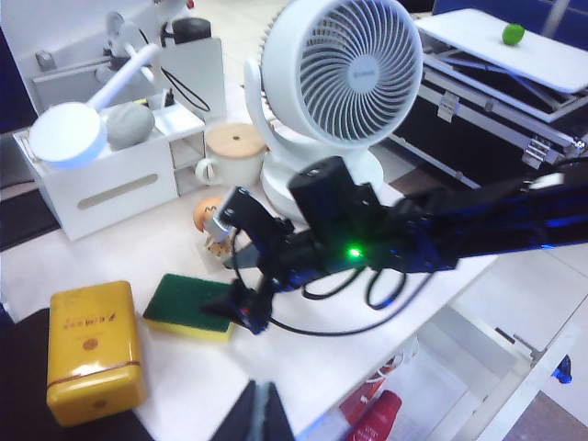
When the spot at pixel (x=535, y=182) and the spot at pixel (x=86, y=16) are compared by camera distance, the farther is the spot at pixel (x=86, y=16).
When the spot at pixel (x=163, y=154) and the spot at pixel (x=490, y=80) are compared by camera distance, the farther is the spot at pixel (x=490, y=80).
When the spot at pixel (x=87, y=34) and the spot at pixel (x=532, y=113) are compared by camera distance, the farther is the spot at pixel (x=532, y=113).
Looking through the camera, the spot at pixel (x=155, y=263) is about 0.597 m away.
